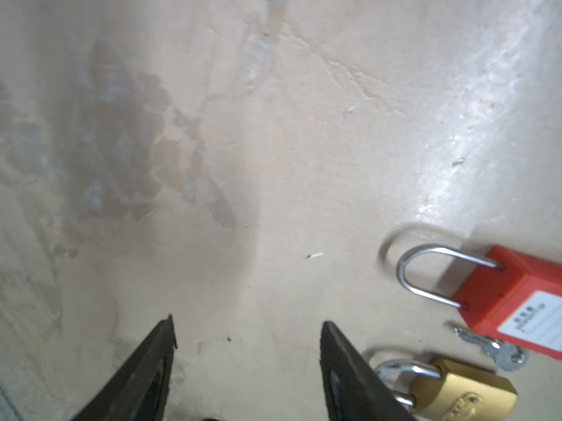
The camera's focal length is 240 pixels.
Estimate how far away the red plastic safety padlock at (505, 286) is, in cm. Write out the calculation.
Real size: about 4.1 cm
Edge pixels: (491, 336), (516, 251)
Size in pixels = sqrt((516 - 491)^2 + (336 - 251)^2) = 89 px
Distance from the camera = focal length * real size / size in pixels = 240 * 4.1 / 89 = 11.1 cm
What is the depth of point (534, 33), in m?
0.088
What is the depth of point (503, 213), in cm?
11.5
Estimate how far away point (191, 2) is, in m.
0.106
